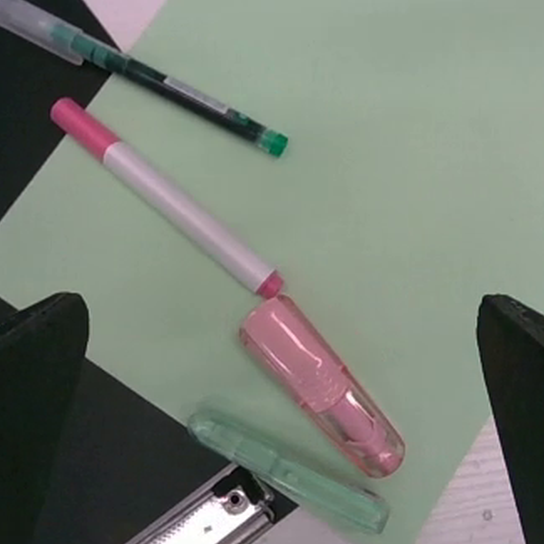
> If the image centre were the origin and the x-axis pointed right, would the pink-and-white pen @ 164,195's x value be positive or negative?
Negative.
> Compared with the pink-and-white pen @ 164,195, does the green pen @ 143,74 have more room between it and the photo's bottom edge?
Yes.
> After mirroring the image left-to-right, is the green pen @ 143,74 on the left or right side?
Right.
